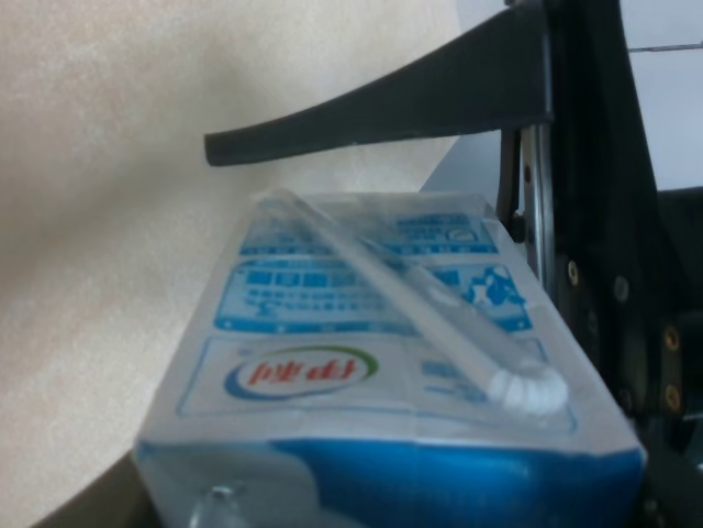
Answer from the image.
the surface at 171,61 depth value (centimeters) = 34.0
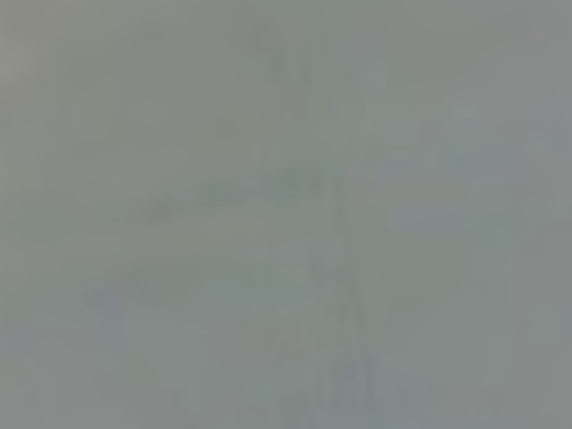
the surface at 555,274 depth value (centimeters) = 40.9
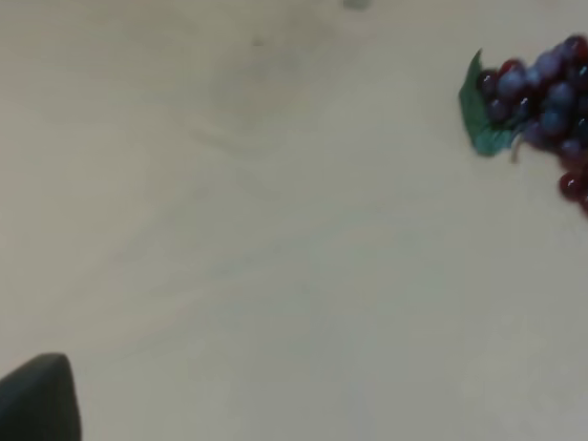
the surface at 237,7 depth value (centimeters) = 54.4
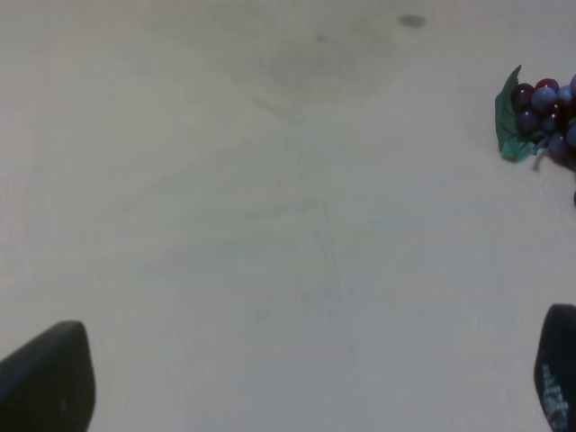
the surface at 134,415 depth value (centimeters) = 33.5
